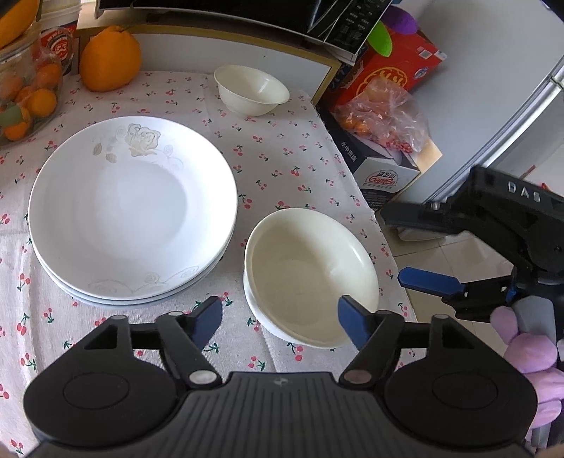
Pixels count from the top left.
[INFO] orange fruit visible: yes
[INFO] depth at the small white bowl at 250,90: 355 mm
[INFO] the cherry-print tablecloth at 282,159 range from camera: 320 mm
